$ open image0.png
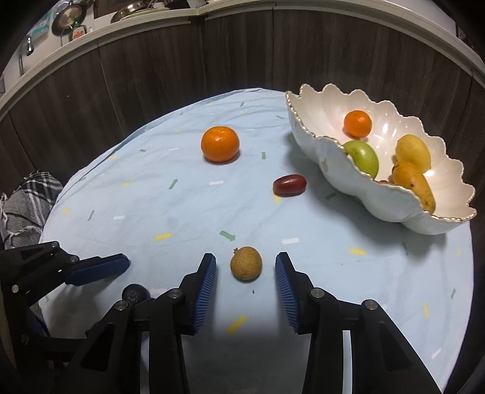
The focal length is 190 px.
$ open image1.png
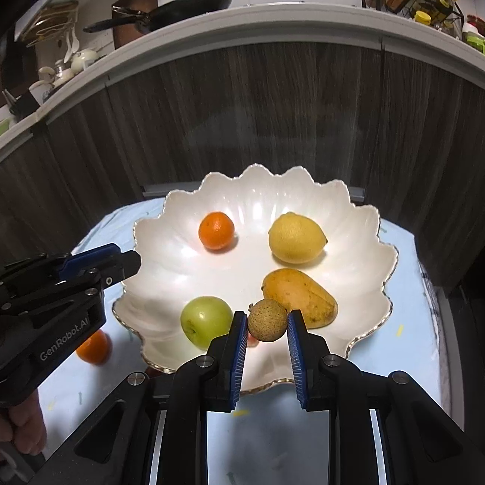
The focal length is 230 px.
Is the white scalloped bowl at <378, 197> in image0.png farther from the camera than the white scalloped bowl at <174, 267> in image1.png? No.
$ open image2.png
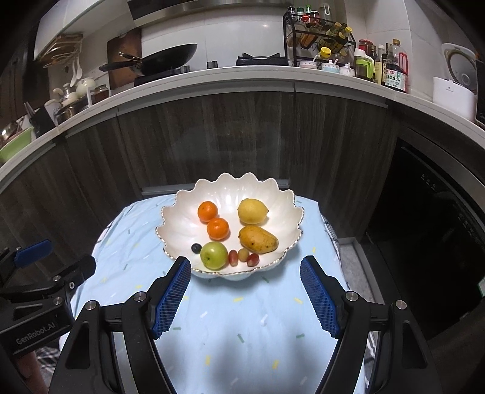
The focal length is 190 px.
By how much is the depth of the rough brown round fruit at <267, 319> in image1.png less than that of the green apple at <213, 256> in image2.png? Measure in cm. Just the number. 19.1
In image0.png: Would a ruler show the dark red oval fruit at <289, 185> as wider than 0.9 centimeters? Yes.
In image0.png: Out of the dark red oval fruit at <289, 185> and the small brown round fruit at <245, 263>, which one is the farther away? dark red oval fruit
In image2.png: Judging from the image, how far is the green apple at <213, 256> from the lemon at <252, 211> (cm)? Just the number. 12.5
